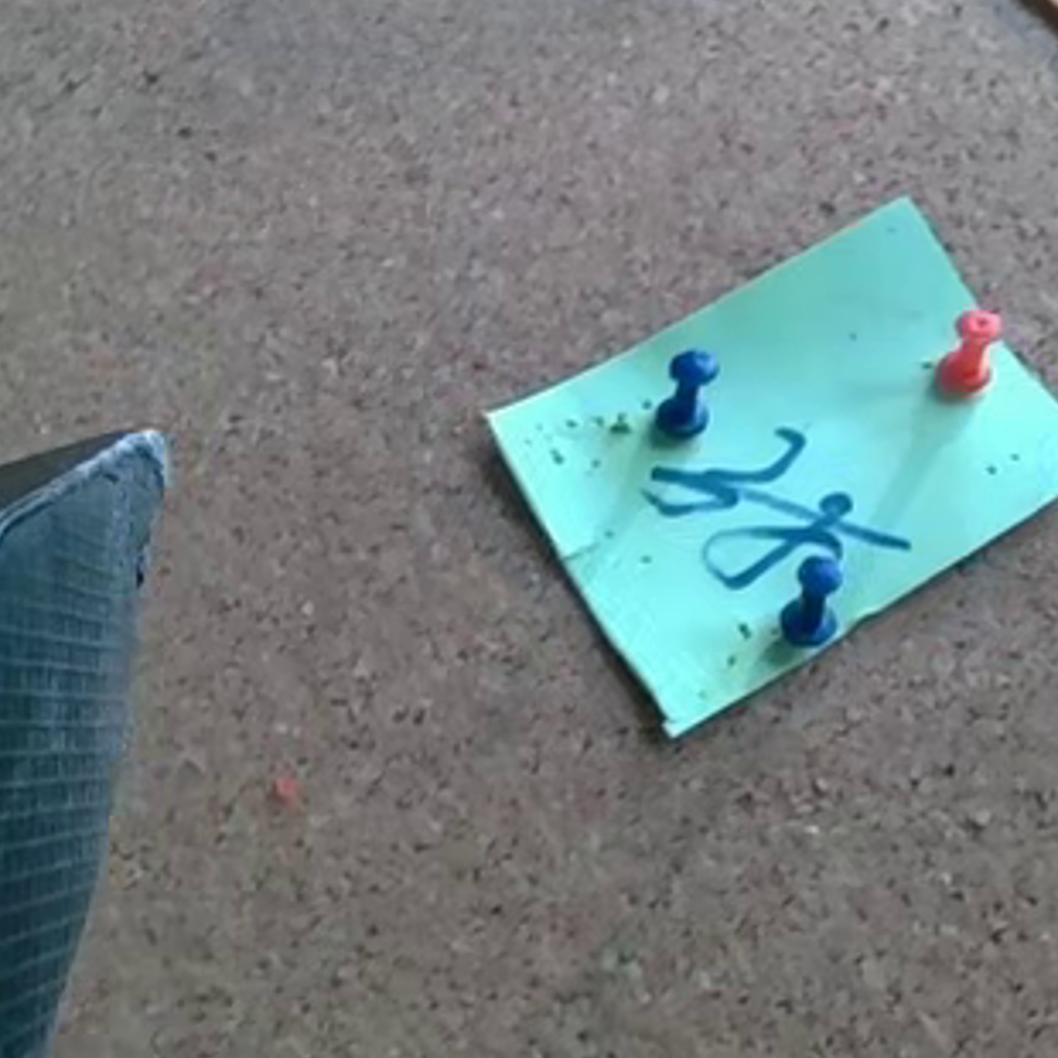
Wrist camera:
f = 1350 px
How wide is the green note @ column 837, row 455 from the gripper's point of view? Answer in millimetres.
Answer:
62 mm.
